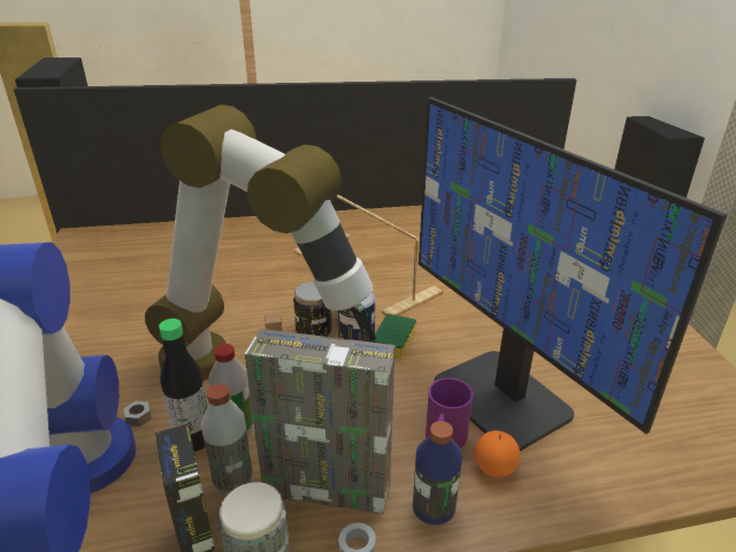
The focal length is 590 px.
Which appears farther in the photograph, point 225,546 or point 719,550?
point 719,550

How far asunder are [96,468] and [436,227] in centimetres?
67.5

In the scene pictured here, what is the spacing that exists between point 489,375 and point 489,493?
26.3cm

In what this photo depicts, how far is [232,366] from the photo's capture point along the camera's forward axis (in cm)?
92.3

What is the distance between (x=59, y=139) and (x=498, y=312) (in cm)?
118.2

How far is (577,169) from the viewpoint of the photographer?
76.9 cm

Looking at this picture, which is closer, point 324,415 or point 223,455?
point 324,415

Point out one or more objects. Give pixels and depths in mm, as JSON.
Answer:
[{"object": "jar", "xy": [311, 312], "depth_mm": 1170}, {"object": "box", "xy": [184, 490], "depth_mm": 704}, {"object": "bottle", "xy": [182, 383], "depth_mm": 894}, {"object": "mug", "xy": [450, 397], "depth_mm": 989}]

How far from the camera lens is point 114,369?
0.922 meters

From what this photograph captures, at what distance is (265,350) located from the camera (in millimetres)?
756

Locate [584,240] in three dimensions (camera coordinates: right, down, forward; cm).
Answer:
(29.8, -4.8, 79.1)

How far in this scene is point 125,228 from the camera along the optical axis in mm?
1634

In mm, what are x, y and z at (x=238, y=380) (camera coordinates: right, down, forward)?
(-199, 161, 928)

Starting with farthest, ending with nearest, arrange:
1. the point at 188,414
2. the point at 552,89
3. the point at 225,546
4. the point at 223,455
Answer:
the point at 552,89, the point at 188,414, the point at 223,455, the point at 225,546

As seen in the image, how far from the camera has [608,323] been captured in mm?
793

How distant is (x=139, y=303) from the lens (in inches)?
52.30

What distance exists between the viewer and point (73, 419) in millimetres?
836

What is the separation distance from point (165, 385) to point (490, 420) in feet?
1.742
